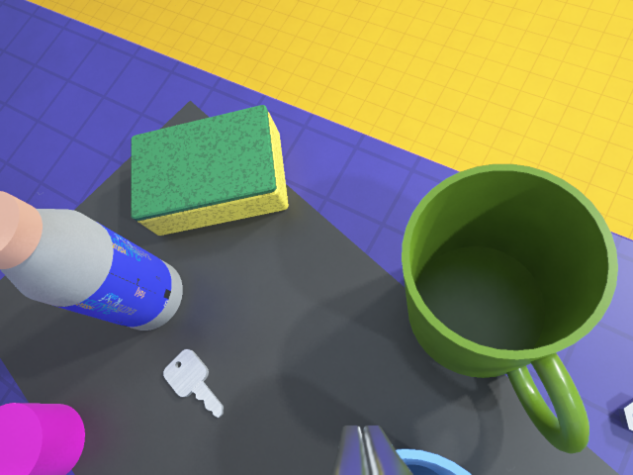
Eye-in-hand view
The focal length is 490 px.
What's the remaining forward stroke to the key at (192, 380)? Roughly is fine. approx. 15 centimetres
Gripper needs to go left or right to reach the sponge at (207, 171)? left
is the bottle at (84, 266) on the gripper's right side no
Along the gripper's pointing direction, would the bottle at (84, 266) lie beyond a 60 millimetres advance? yes
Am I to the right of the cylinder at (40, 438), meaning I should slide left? yes
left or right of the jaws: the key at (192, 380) left
